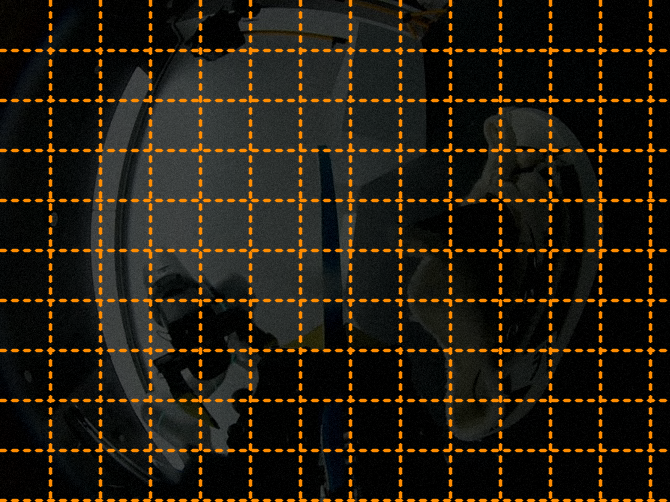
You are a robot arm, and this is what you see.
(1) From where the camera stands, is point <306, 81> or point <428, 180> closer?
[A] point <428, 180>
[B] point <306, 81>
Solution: [A] point <428, 180>
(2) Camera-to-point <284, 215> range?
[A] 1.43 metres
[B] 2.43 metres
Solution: [A] 1.43 metres
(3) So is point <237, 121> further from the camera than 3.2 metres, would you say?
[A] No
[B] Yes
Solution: [A] No
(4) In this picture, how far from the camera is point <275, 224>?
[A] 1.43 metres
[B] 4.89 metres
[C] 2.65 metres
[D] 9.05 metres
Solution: [A] 1.43 metres
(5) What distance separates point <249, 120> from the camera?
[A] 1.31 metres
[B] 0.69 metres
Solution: [A] 1.31 metres
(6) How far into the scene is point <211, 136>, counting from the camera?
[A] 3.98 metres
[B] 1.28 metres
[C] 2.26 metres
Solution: [B] 1.28 metres
